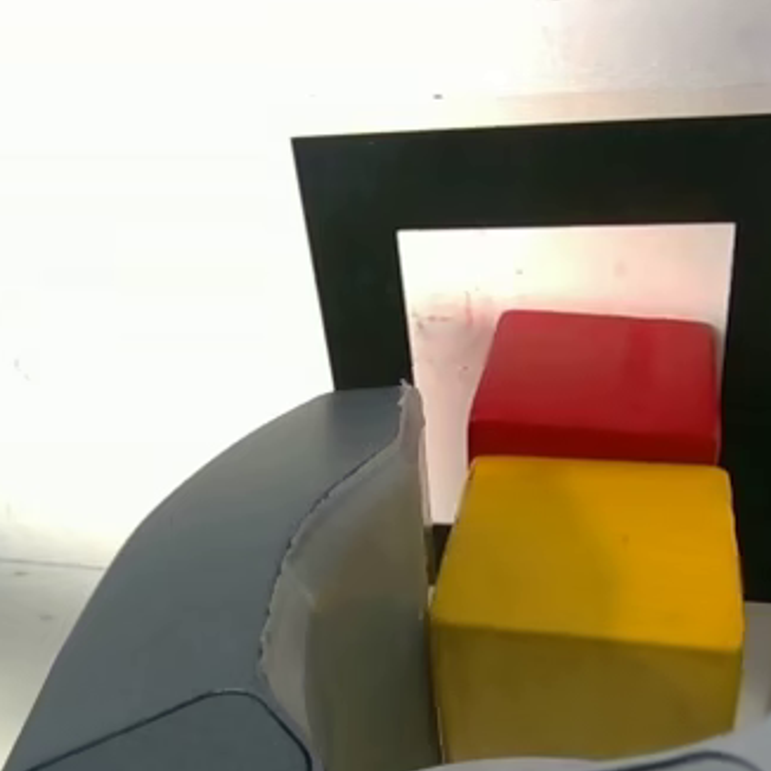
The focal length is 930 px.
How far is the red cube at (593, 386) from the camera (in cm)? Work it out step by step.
Physical size ≈ 4.0 cm
Edge pixels: (479, 384), (718, 389)
Size in pixels = √((718 − 479)² + (389 − 384)²) = 239 px
Distance from the camera = focal length × physical size ÷ size in pixels = 930 × 4.0 ÷ 239 = 15.6 cm
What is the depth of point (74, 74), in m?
0.172
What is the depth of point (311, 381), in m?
0.200
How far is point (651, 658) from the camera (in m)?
0.116
